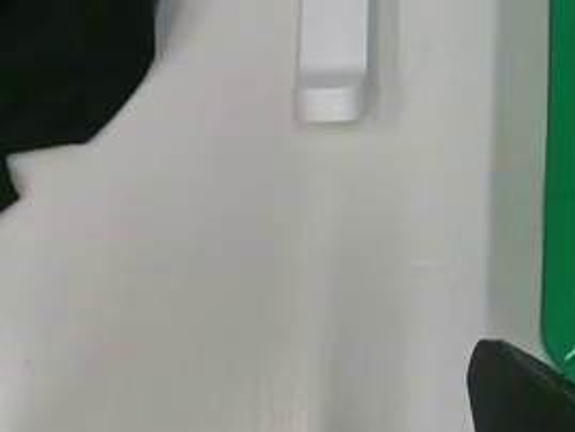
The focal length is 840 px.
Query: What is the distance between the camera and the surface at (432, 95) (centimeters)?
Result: Measured from the camera, the surface at (432, 95) is 36.5 centimeters away.
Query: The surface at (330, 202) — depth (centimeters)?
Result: The camera sees the surface at (330, 202) at a depth of 36.1 centimeters.
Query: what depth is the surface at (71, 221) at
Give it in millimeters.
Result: The surface at (71, 221) is at a depth of 383 millimeters.
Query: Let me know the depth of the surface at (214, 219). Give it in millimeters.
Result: Along the camera's viewing axis, the surface at (214, 219) is 369 millimeters out.
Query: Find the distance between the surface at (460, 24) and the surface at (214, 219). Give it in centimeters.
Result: The direct distance between the surface at (460, 24) and the surface at (214, 219) works out to 13.6 centimeters.
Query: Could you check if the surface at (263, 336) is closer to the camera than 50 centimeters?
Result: yes
